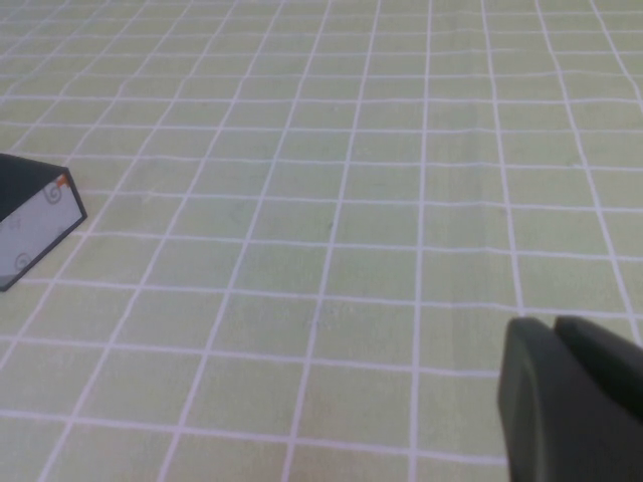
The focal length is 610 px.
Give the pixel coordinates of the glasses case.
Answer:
(35, 216)

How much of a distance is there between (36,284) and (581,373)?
30.1cm

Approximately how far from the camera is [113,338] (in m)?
0.294

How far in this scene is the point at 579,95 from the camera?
0.450 m

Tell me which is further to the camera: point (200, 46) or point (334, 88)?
point (200, 46)

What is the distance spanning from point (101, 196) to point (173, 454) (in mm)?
198

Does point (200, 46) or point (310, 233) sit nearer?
point (310, 233)

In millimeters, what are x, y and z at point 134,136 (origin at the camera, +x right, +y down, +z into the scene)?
(-133, -85, 439)

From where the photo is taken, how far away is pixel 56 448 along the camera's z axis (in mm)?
252

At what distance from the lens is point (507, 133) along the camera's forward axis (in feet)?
1.369

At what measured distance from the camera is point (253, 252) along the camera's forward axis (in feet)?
1.103

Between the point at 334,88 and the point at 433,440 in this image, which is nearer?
the point at 433,440

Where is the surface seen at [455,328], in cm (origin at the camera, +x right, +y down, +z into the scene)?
(6.4, 3.5, 28.7)

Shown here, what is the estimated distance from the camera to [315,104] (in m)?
0.463

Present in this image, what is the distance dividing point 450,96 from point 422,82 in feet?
0.102

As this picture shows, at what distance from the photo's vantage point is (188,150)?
422 millimetres

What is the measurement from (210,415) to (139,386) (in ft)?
0.124

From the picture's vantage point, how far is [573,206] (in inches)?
13.89
